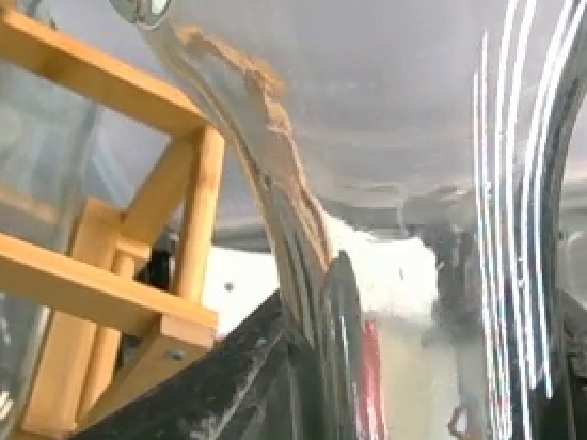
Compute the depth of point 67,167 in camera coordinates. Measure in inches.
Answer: around 18.0 inches
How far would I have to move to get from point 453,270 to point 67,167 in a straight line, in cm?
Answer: around 38.2 centimeters
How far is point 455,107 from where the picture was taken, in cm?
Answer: around 9.9 centimeters
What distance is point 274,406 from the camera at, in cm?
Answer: around 9.2 centimeters
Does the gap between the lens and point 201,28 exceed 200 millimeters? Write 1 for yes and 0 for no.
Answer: 0
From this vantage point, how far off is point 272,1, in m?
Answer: around 0.101 meters
